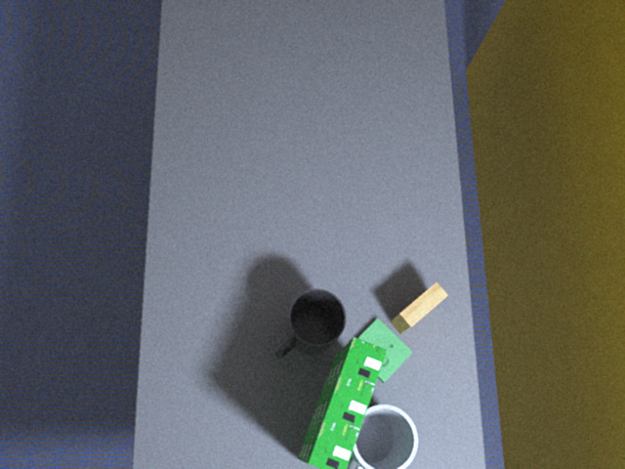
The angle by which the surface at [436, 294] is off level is 0°.
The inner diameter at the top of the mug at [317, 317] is 3.1 inches.
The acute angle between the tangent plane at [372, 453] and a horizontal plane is 0°.
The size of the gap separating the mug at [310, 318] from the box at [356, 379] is 0.6 inches.
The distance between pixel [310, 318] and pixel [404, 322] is 6.1 inches.
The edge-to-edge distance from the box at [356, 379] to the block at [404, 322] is 3.4 inches.
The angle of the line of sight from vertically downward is 18°.
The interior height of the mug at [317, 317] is 4.2 inches.
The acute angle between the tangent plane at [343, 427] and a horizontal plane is 0°.
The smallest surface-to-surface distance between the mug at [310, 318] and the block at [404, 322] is 3.5 inches.
